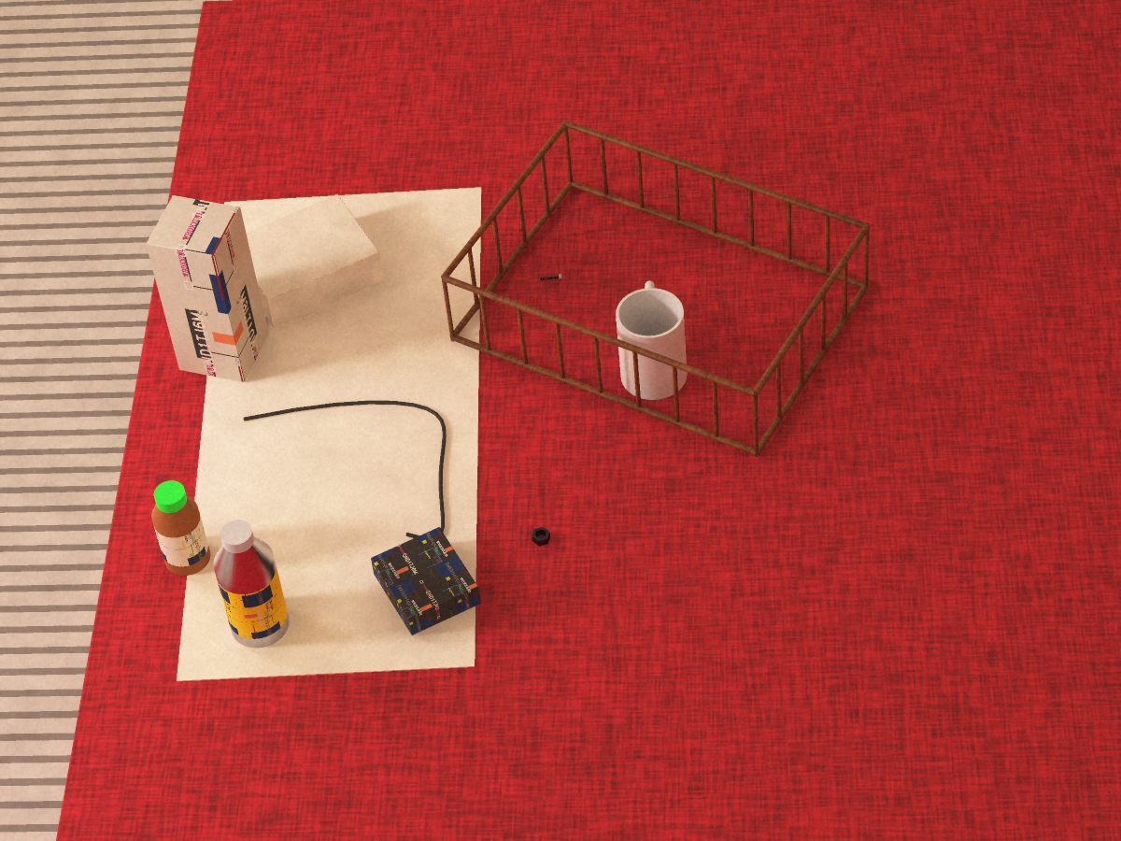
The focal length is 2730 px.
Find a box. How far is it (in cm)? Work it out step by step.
Position in the image: (425, 580)
Edge pixels: (389, 597), (462, 563)
Size in the image = √((462 − 389)² + (597 − 563)²) = 81 px
Real size ≈ 8.0 cm
Distance = focal length × real size ÷ size in the image = 2730 × 8.0 ÷ 81 = 269.6 cm
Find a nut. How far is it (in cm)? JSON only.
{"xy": [541, 533], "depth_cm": 271.3}
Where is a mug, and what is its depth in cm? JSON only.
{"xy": [655, 333], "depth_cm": 283.8}
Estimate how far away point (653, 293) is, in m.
2.79
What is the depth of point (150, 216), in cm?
428.3
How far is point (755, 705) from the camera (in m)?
2.56
